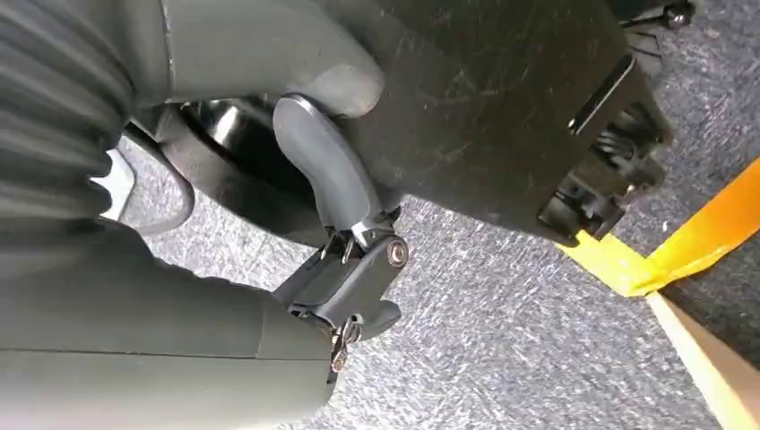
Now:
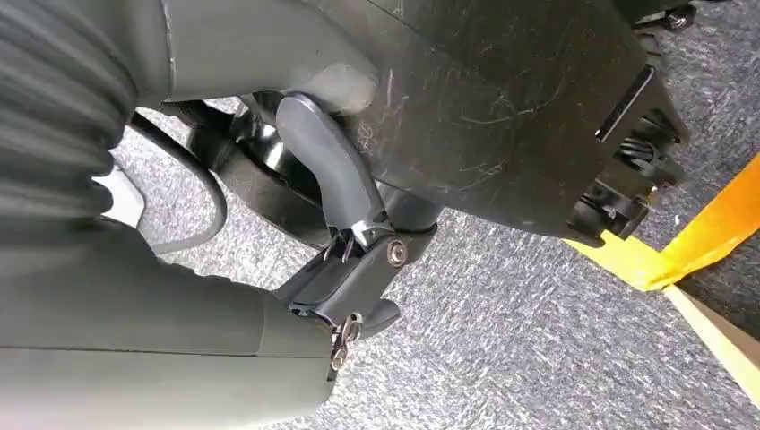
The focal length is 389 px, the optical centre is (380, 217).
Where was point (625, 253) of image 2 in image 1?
[611, 257]
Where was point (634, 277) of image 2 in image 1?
[617, 282]
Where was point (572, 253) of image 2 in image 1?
[558, 253]
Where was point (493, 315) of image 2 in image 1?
[475, 312]
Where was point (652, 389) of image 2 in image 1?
[628, 394]
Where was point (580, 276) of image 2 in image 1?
[564, 277]
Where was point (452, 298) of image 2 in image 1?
[435, 292]
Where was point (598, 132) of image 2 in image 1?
[571, 123]
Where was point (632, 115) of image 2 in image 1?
[610, 107]
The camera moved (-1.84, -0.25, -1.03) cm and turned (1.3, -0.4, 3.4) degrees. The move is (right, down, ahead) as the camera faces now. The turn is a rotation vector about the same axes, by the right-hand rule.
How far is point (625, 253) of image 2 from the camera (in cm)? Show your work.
Same point in image 1: (611, 257)
Lens distortion: small
Corrected for the turn = (611, 257) rotated by (-1.3, 0.4, -3.4) degrees = (617, 252)
Disparity in x = 617 - 625 = -8 px, too small to triangulate
Depth ≈ 57.7 cm
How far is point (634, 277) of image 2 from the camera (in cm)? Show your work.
Same point in image 1: (617, 282)
Lens distortion: small
Corrected for the turn = (617, 282) rotated by (-1.3, 0.4, -3.4) degrees = (625, 277)
Disparity in x = 625 - 634 = -9 px, too small to triangulate
Depth ≈ 57.2 cm
